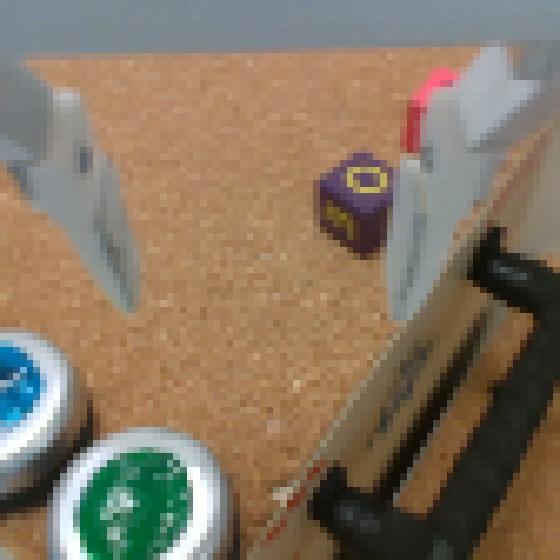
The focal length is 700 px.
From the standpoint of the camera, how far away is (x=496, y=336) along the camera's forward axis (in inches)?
23.48

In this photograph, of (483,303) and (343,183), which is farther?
(483,303)

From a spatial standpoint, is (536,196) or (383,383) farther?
(536,196)

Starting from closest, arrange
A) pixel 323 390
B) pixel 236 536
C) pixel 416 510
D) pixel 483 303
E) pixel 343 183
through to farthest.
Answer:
pixel 236 536 < pixel 323 390 < pixel 343 183 < pixel 416 510 < pixel 483 303

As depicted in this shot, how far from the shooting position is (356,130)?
433mm

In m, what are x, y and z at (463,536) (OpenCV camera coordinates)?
(0.086, 0.126, 0.347)

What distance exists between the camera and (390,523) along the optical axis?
347 mm

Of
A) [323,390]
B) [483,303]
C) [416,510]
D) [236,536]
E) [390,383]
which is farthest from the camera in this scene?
[483,303]

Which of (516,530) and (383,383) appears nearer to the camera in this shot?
(383,383)

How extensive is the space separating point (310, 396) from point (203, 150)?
0.18 meters

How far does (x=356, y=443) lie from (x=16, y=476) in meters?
0.18

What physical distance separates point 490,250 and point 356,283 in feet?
0.41

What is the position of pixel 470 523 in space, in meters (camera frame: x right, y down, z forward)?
(0.091, 0.120, 0.350)

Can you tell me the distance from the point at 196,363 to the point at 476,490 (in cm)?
15.6

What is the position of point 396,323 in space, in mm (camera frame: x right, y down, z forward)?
(54, 21, 346)

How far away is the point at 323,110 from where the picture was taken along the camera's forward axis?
446 mm

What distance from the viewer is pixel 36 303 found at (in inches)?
14.18

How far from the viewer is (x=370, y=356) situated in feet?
1.09

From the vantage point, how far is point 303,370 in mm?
331

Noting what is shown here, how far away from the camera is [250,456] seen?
305 millimetres

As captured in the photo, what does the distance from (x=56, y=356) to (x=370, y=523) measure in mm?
171

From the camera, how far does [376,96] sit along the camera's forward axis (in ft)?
1.48

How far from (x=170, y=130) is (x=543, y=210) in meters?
0.35
